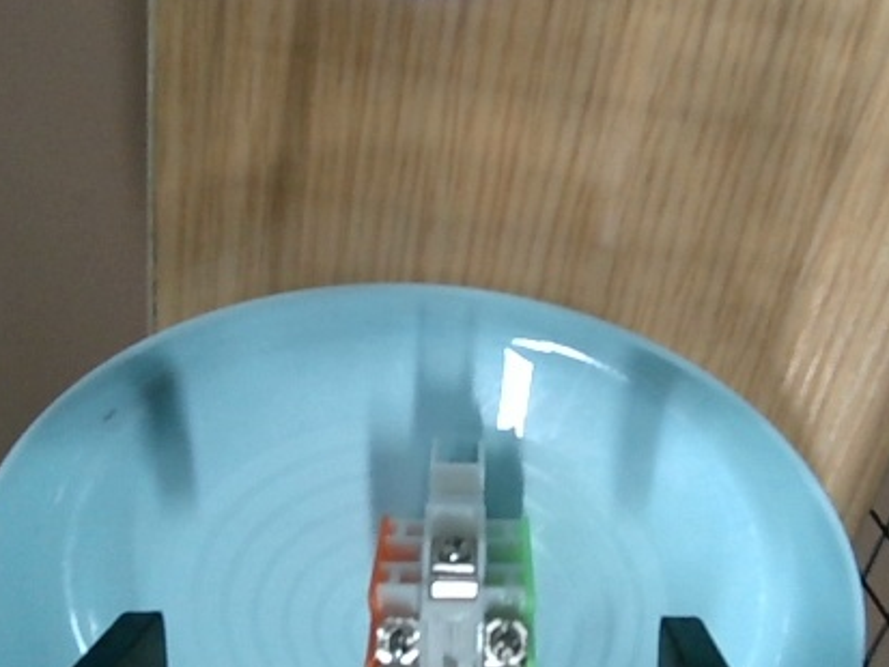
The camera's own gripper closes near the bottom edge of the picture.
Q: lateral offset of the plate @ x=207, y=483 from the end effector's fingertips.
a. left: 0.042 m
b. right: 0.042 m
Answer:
a
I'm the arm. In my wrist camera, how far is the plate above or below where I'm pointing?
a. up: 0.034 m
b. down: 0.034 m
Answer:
a
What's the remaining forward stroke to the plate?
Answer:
0.009 m.
